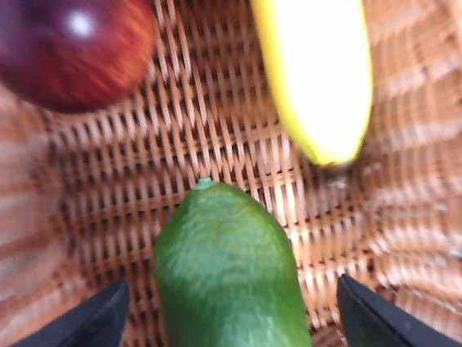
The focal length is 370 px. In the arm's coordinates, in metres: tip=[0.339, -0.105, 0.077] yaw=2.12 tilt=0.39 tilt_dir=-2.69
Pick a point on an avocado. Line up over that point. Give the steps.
Avocado: pixel (233, 296)
Where the gripper would land: (237, 286)
Offset right in the picture ≈ -0.002 m
Offset up in the picture ≈ -0.001 m
Picture right, in the arm's axes = (cos(yaw), sin(yaw)) = (cos(2.12), sin(2.12)) = (-0.522, 0.853)
Picture up, in the arm's axes = (-sin(yaw), cos(yaw)) = (-0.853, -0.522)
Move = offset right × picture right + offset up × picture up = -0.002 × (-0.522, 0.853) + (-0.001) × (-0.853, -0.522) = (0.002, -0.001) m
New position = tip + move = (0.339, -0.105) + (0.002, -0.001) = (0.341, -0.106) m
Distance to move = √(0.002² + (-0.001)²) = 0.002 m
Lined up to begin with (within 0.02 m)? 0.002 < 0.02, so yes
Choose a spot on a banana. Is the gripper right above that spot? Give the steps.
Banana: pixel (314, 74)
Where the gripper would land: (237, 286)
Offset right in the picture ≈ 0.029 m
Offset up in the picture ≈ 0.075 m
Picture right, in the arm's axes = (cos(yaw), sin(yaw)) = (cos(2.12), sin(2.12)) = (-0.522, 0.853)
Picture up, in the arm's axes = (-sin(yaw), cos(yaw)) = (-0.853, -0.522)
Move = offset right × picture right + offset up × picture up = 0.029 × (-0.522, 0.853) + 0.075 × (-0.853, -0.522) = (-0.079, -0.014) m
New position = tip + move = (0.339, -0.105) + (-0.079, -0.014) = (0.260, -0.119) m
Distance to move = √((-0.079)² + (-0.014)²) = 0.080 m
Lined up (within 0.02 m)? 0.080 ≥ 0.02, so no
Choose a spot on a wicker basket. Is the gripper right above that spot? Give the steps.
Wicker basket: pixel (213, 123)
Where the gripper would land: (237, 286)
Offset right in the picture ≈ -0.009 m
Offset up in the picture ≈ 0.066 m
Picture right, in the arm's axes = (cos(yaw), sin(yaw)) = (cos(2.12), sin(2.12)) = (-0.522, 0.853)
Picture up, in the arm's axes = (-sin(yaw), cos(yaw)) = (-0.853, -0.522)
Move = offset right × picture right + offset up × picture up = -0.009 × (-0.522, 0.853) + 0.066 × (-0.853, -0.522) = (-0.052, -0.042) m
New position = tip + move = (0.339, -0.105) + (-0.052, -0.042) = (0.287, -0.147) m
Distance to move = √((-0.052)² + (-0.042)²) = 0.067 m
Lined up (within 0.02 m)? 0.067 ≥ 0.02, so no
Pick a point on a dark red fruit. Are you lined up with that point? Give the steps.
Dark red fruit: pixel (57, 49)
Where the gripper would land: (237, 286)
Offset right in the picture ≈ -0.054 m
Offset up in the picture ≈ 0.074 m
Picture right, in the arm's axes = (cos(yaw), sin(yaw)) = (cos(2.12), sin(2.12)) = (-0.522, 0.853)
Picture up, in the arm's axes = (-sin(yaw), cos(yaw)) = (-0.853, -0.522)
Move = offset right × picture right + offset up × picture up = -0.054 × (-0.522, 0.853) + 0.074 × (-0.853, -0.522) = (-0.035, -0.085) m
New position = tip + move = (0.339, -0.105) + (-0.035, -0.085) = (0.304, -0.190) m
Distance to move = √((-0.035)² + (-0.085)²) = 0.092 m
Lined up (within 0.02 m)? 0.092 ≥ 0.02, so no
